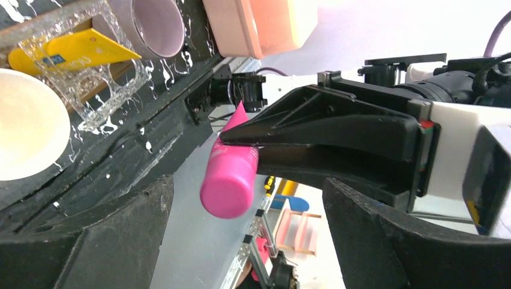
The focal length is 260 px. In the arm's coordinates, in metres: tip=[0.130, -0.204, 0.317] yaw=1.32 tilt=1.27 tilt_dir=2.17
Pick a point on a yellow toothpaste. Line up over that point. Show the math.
Yellow toothpaste: at (82, 49)
Spot straight below the gripper: (246, 177)
Offset right in the image: about 0.006 m (measured parallel to the ground, though from here the point appears left of the landing spot)
Offset up in the image: about 0.093 m
Image right, in the arm's axes = (cos(yaw), sin(yaw)) = (cos(1.32), sin(1.32)) = (0.248, 0.969)
Image up, in the arm's axes = (-sin(yaw), cos(yaw)) = (-0.969, 0.248)
Move = offset right * image right + offset up * image up = 0.006 * (0.248, 0.969) + 0.093 * (-0.969, 0.248) = (-0.089, 0.029) m
Target = tip + move = (0.130, -0.204) + (-0.089, 0.029) = (0.041, -0.175) m
Length of the move = sqrt((-0.089)^2 + 0.029^2) = 0.094 m
Lined up before the move (within 0.02 m)? 0.094 >= 0.02, so no
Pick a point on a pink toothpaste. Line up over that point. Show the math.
Pink toothpaste: at (228, 183)
Spot straight below the gripper: (246, 177)
Offset right in the image: about -0.020 m
Offset up in the image: about 0.000 m
Image right, in the arm's axes = (cos(yaw), sin(yaw)) = (cos(1.32), sin(1.32)) = (0.248, 0.969)
Image up, in the arm's axes = (-sin(yaw), cos(yaw)) = (-0.969, 0.248)
Move = offset right * image right + offset up * image up = -0.020 * (0.248, 0.969) + 0.000 * (-0.969, 0.248) = (-0.005, -0.019) m
Target = tip + move = (0.130, -0.204) + (-0.005, -0.019) = (0.125, -0.223) m
Length of the move = sqrt((-0.005)^2 + (-0.019)^2) = 0.01965 m
Lined up before the move (within 0.02 m)? 0.01965 < 0.02, so yes
